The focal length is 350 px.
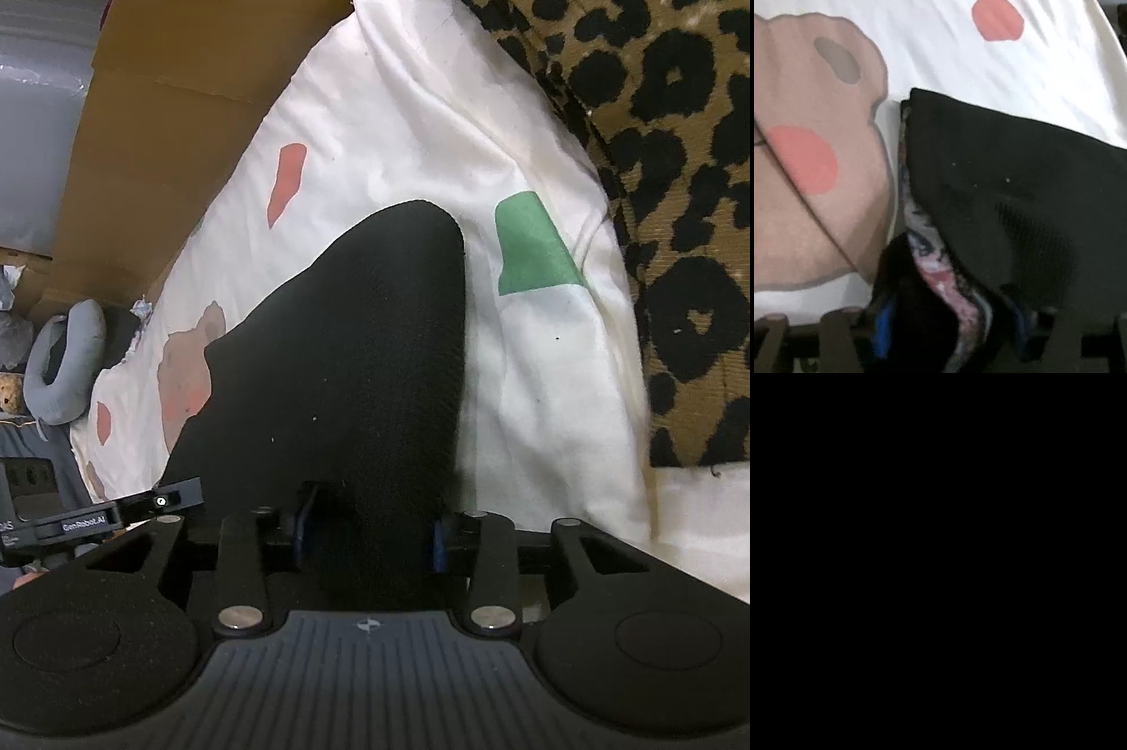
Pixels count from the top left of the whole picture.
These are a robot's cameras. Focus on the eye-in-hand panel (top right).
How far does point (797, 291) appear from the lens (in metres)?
0.14

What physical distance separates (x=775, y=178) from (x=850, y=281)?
0.195 feet

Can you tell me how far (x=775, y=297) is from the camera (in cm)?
13.2

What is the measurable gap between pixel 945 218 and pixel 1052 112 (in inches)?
6.74

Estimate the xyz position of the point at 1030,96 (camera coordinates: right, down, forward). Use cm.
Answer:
(6.9, -7.1, 25.7)

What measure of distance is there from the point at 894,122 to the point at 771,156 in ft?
0.23

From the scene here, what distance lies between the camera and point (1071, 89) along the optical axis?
0.29 meters

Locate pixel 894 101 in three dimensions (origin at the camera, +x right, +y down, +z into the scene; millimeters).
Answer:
(-27, -49, 196)

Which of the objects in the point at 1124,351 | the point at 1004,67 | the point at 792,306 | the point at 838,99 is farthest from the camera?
the point at 1004,67

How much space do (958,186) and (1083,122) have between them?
18.3 cm

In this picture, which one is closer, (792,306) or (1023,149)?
(792,306)

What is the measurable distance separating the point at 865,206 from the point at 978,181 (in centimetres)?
5.6

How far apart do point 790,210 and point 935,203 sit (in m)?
0.07

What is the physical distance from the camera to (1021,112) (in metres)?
0.24

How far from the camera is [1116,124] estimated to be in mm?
301

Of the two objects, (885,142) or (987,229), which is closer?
(987,229)

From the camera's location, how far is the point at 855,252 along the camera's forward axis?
158 mm

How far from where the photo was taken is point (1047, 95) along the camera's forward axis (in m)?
0.27

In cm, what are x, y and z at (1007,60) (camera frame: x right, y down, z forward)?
(5.2, -10.1, 26.0)

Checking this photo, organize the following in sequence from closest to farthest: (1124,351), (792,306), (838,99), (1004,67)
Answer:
1. (1124,351)
2. (792,306)
3. (838,99)
4. (1004,67)

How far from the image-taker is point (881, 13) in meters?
0.21

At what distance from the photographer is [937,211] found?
0.14m
